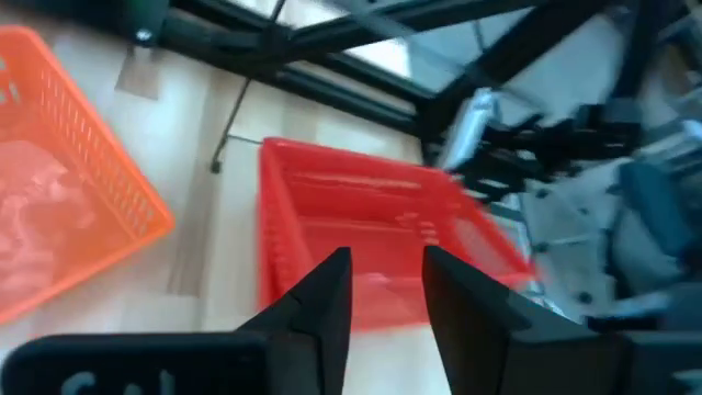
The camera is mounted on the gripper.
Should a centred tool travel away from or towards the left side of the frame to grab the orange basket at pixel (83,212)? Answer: towards
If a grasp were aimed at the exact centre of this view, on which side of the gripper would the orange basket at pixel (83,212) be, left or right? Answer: left
